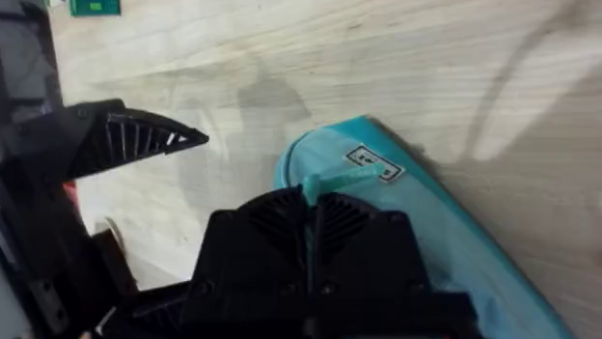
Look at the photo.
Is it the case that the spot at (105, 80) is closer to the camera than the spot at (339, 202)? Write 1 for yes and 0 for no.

0

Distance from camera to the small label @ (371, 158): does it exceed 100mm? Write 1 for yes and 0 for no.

1

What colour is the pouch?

The pouch is teal blue.

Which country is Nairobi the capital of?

Kenya

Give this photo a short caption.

Gripper over a pouch on a pale surface

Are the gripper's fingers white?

No, they're black.

